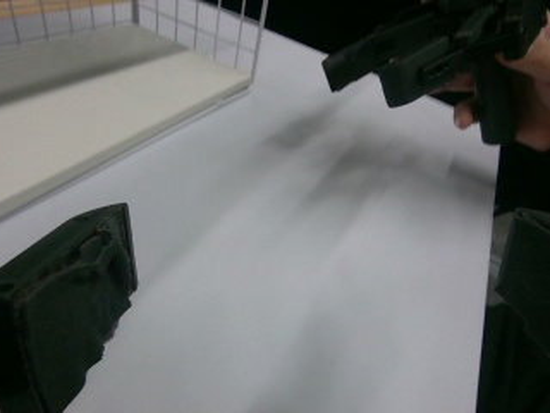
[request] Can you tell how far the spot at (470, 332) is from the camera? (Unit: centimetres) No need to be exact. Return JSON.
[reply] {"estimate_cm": 21}
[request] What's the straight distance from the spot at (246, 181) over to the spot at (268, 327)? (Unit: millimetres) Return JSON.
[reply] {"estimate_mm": 115}
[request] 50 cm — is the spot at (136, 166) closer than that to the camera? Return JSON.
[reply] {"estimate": true}
